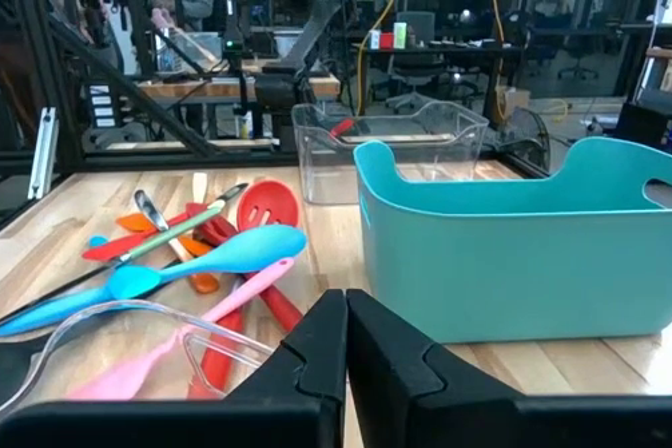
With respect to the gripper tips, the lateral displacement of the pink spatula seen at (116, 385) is 14.2 centimetres to the left.
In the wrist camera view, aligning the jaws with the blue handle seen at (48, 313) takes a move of 22.0 centimetres to the left and 12.1 centimetres down.
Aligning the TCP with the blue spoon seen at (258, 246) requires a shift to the left.
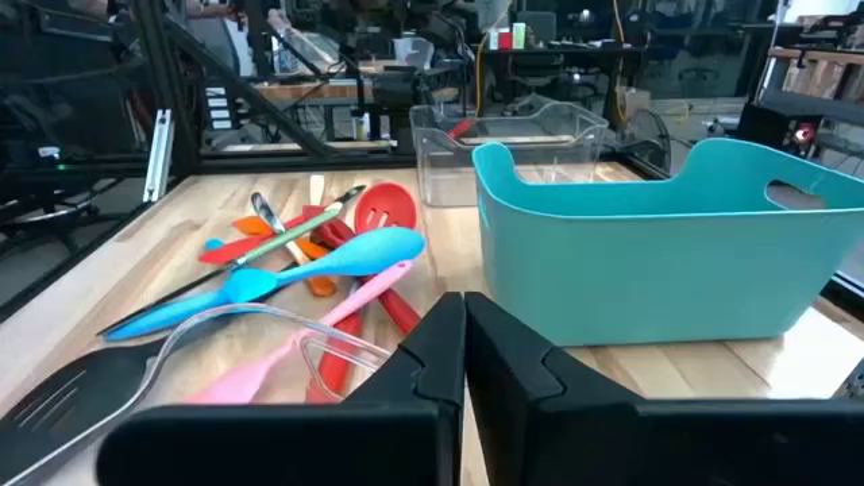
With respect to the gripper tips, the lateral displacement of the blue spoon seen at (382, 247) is 5.3 centimetres to the left.
